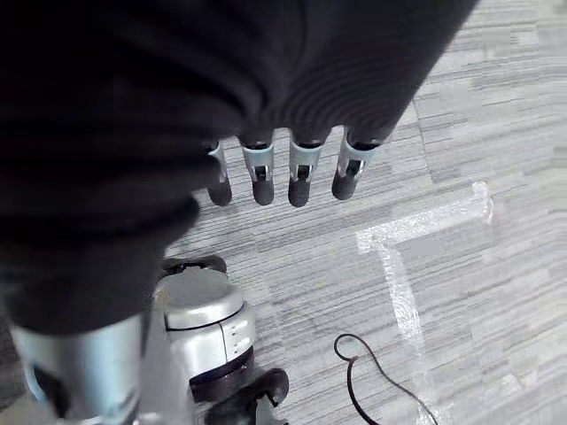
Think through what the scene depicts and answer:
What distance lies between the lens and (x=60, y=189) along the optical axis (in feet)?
0.166

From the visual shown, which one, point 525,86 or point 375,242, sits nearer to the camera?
point 375,242

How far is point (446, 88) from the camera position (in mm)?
730

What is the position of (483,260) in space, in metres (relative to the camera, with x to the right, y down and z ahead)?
(0.546, 0.089, 0.718)

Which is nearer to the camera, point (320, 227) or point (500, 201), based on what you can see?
point (320, 227)

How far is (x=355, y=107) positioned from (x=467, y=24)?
0.984 m

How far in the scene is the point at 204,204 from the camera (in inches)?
22.64

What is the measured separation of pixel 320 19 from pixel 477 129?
0.901 meters

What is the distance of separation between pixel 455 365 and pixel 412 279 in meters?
0.245

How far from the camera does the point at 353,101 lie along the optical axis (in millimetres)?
77

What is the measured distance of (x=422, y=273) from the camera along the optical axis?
682mm

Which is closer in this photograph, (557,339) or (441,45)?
(441,45)

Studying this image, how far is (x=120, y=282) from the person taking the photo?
0.212 ft

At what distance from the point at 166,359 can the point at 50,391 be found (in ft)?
0.549

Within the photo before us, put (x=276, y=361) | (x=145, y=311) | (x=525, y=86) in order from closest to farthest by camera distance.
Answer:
(x=145, y=311) < (x=276, y=361) < (x=525, y=86)

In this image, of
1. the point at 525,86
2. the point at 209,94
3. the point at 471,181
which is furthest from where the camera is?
the point at 525,86

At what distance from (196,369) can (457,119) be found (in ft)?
2.753

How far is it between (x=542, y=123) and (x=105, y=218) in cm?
112.0

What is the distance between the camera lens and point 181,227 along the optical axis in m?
0.073

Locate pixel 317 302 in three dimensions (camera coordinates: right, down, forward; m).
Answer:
(0.106, 0.170, 0.621)

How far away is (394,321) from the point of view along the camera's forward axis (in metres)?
0.661

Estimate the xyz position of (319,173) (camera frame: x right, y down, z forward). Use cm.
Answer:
(11.4, -12.2, 64.6)

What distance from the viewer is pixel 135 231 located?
61 millimetres
